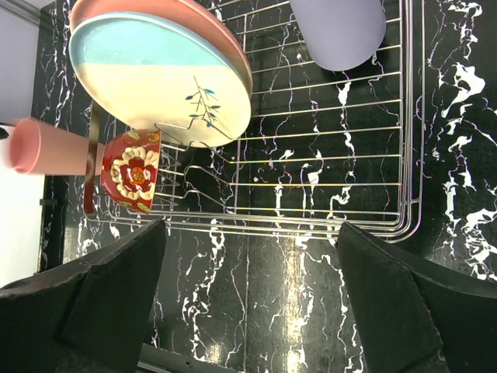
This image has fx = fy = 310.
Input: Which is farther from the robot gripper's fingertips: the pink plate at [187, 13], or the red bowl at [132, 155]? Format: JSON
Output: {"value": "red bowl"}
Input: Which is farther from the fingertips of the gripper in this image, the pink cup or the blue-and-cream plate at [151, 71]? Format: JSON
Output: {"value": "pink cup"}
Input: Could you check whether the dish rack at [318, 163] is right or left of the gripper in this image? Format: JSON
Output: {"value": "right"}
Input: Would going 100 millimeters forward take the gripper's fingertips beyond the dish rack at [318, 163]? Format: JSON
Output: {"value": false}
